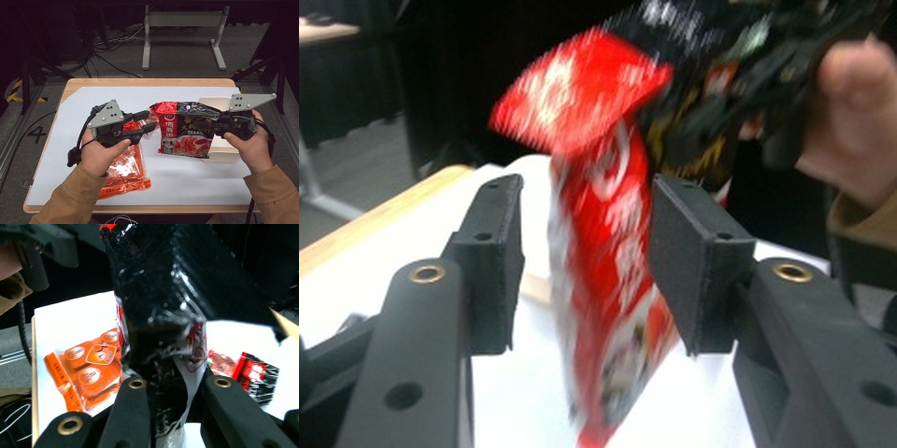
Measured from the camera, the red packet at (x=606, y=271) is 17.5 centimeters away.
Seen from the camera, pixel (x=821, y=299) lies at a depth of 7.1 centimeters.
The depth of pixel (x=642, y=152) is 17.4 centimeters.
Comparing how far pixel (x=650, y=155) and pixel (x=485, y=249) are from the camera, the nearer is pixel (x=485, y=249).
